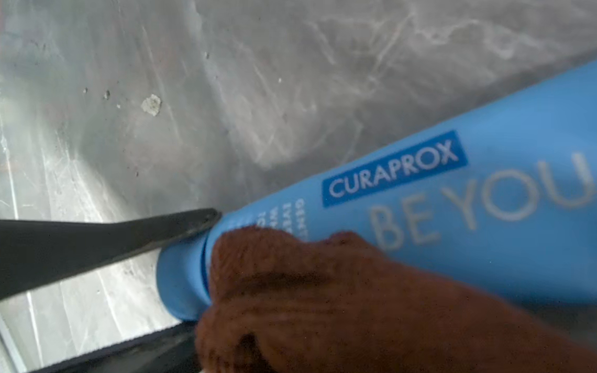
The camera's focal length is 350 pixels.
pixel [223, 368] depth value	7.9 centimetres
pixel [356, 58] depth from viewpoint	10.1 centimetres
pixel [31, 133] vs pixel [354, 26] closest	Pixel [354, 26]
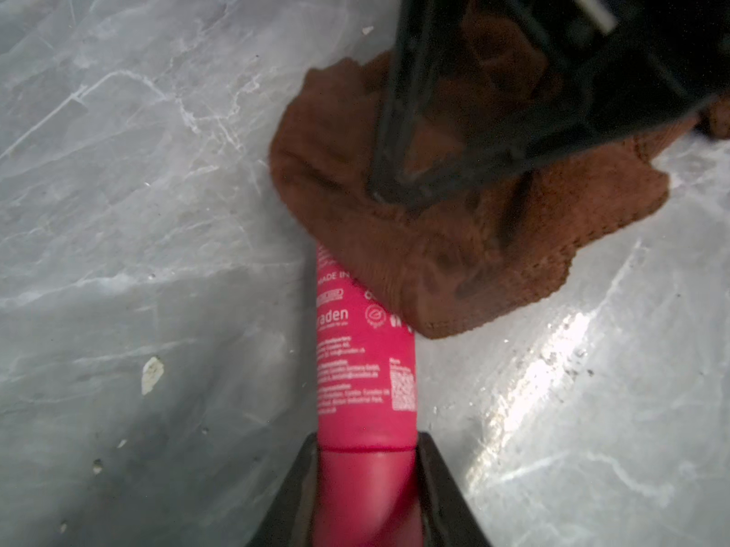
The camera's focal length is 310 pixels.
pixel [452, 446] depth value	11.2 centimetres
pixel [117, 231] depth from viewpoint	14.1 centimetres
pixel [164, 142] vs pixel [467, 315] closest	Pixel [467, 315]
